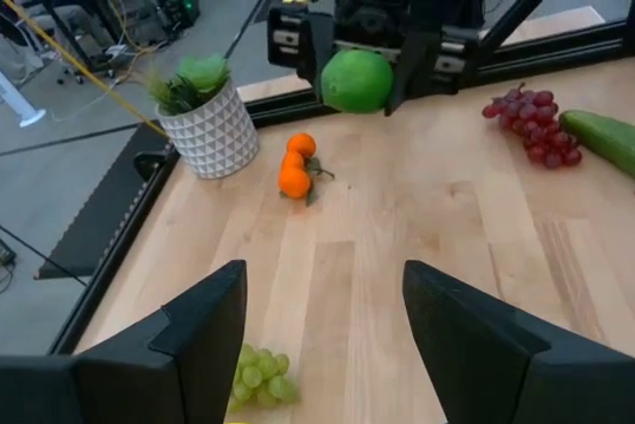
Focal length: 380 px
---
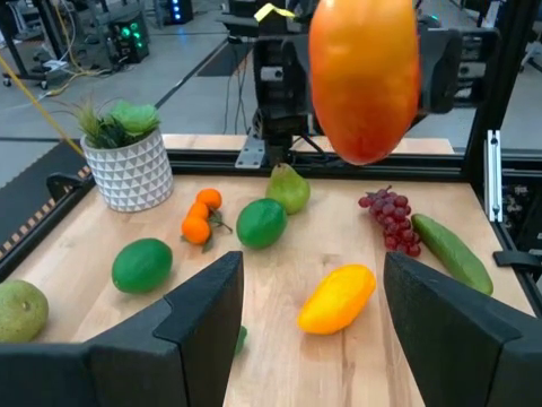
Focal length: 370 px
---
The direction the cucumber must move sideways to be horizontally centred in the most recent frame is left.
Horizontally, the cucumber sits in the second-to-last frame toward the right.
